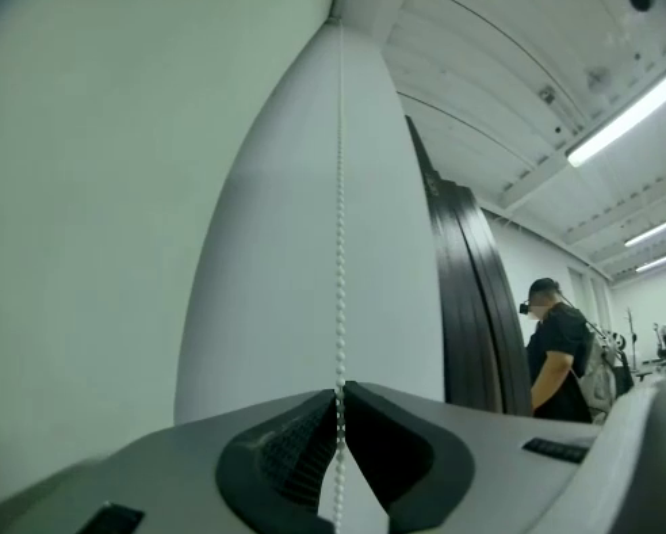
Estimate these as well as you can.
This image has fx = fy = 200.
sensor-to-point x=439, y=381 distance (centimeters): 16
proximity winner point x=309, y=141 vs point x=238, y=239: point x=238, y=239
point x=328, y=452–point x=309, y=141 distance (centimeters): 30
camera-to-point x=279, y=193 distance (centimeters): 20
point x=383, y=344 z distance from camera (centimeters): 17
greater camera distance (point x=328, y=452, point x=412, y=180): point x=412, y=180
